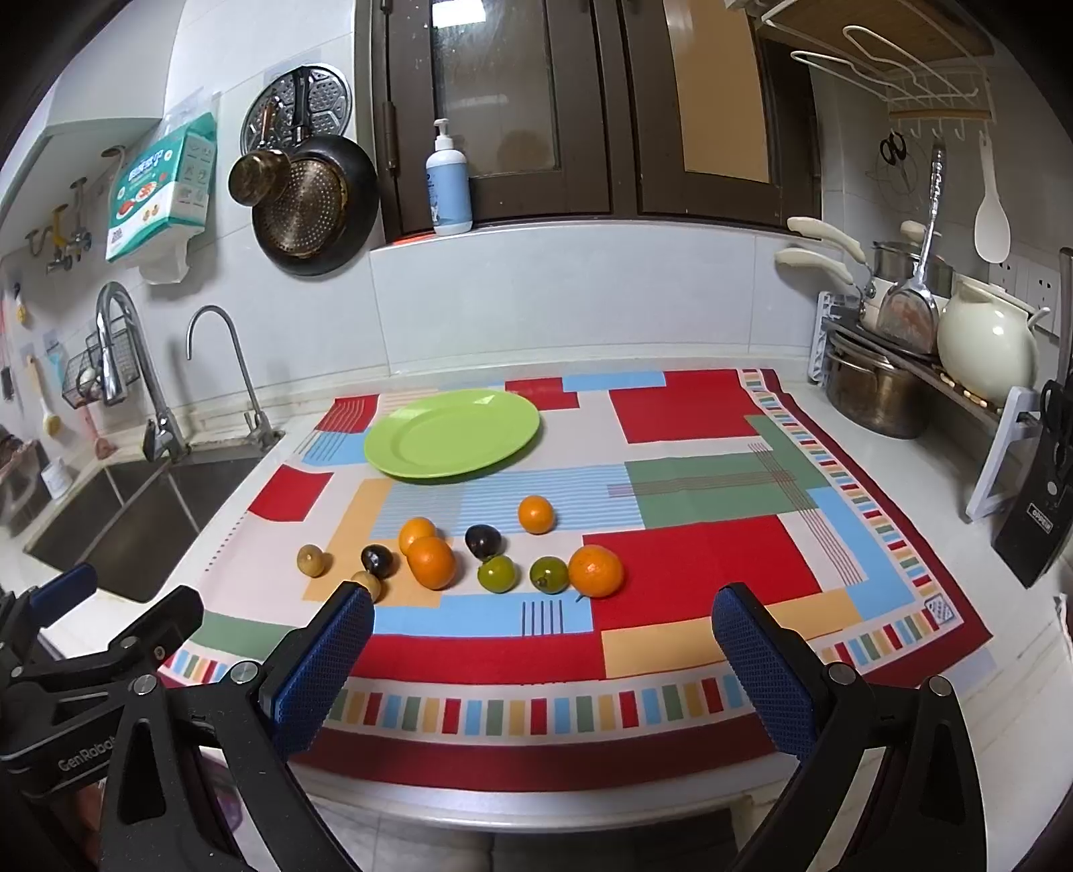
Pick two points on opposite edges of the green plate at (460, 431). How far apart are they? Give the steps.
Real span: about 21.8 cm
Opposite edges: (364, 449), (539, 418)
Span in the image = sqrt((539 - 364)^2 + (449 - 418)^2) = 178 px
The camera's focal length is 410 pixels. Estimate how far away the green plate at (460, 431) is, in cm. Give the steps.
Depth = focal length * real span / span in the image = 410 * 21.8 / 178 = 50.2 cm
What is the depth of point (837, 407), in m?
0.519
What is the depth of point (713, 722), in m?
0.192
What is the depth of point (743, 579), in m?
0.287
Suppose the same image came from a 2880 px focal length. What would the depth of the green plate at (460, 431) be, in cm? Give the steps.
Depth = focal length * real span / span in the image = 2880 * 21.8 / 178 = 352.7 cm
